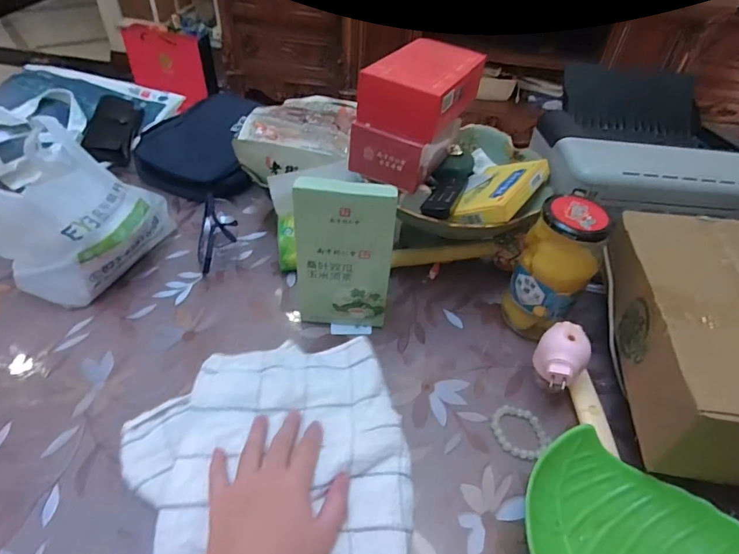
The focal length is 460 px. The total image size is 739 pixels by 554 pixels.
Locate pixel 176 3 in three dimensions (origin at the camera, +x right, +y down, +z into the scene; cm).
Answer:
(-82.3, -117.0, 202.9)

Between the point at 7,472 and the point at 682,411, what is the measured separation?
64.1 centimetres

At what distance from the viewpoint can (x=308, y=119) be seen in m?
0.741

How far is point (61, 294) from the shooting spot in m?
0.610

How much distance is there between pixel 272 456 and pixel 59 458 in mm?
220

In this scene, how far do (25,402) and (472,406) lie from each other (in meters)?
0.494

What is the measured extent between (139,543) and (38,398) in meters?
0.213

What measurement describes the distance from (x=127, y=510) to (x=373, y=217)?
1.215 feet

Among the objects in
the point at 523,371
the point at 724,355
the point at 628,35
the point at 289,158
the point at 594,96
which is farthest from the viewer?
the point at 628,35

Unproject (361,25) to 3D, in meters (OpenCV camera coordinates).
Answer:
(-0.028, -0.970, 1.782)

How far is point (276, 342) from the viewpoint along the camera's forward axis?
1.956 feet

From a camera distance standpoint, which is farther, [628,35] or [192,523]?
[628,35]

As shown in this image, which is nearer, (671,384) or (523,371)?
(671,384)

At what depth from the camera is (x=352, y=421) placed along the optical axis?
51.4 centimetres

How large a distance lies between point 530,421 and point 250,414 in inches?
12.56

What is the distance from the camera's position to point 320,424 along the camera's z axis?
512mm

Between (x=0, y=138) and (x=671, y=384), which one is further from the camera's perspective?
(x=0, y=138)

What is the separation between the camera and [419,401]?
54.9cm

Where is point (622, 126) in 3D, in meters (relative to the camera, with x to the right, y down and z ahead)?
(0.444, -0.263, 0.784)

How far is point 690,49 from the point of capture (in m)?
1.717

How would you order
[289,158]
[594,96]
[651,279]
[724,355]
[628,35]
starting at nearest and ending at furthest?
[724,355] → [651,279] → [289,158] → [594,96] → [628,35]

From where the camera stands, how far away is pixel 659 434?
427 mm

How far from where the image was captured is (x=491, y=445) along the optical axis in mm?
509
